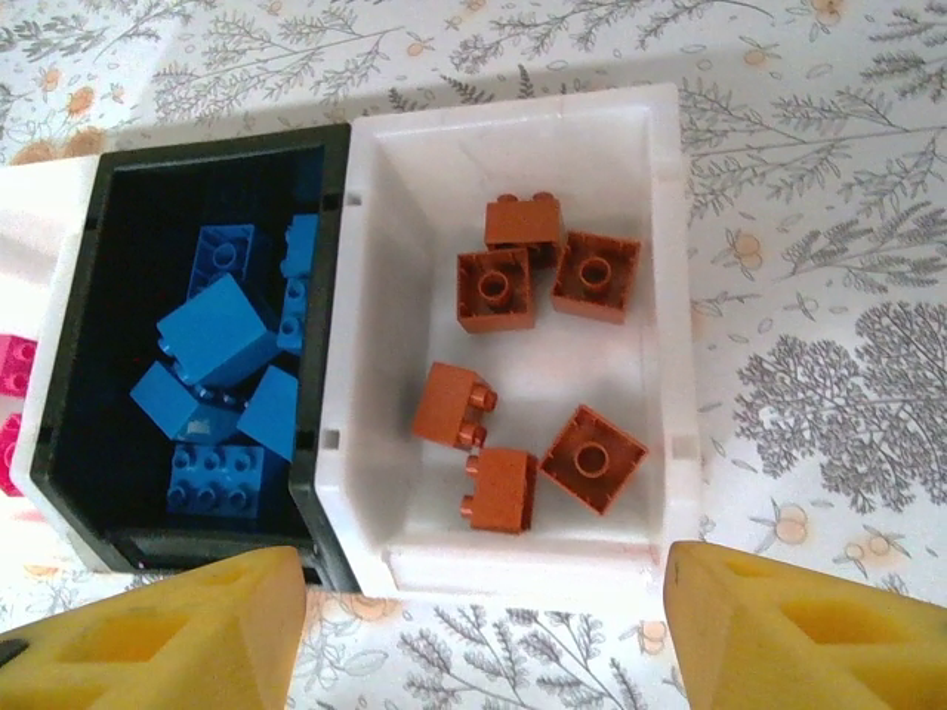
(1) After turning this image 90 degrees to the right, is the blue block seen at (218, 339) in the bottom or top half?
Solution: Top.
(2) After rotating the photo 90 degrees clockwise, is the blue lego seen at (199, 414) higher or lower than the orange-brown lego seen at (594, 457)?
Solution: Higher.
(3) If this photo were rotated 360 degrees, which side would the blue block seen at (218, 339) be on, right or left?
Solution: Left.
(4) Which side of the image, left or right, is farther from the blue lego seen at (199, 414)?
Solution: Right.
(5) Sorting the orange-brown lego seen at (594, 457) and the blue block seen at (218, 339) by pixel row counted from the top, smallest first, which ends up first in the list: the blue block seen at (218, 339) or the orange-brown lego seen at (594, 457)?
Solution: The blue block.
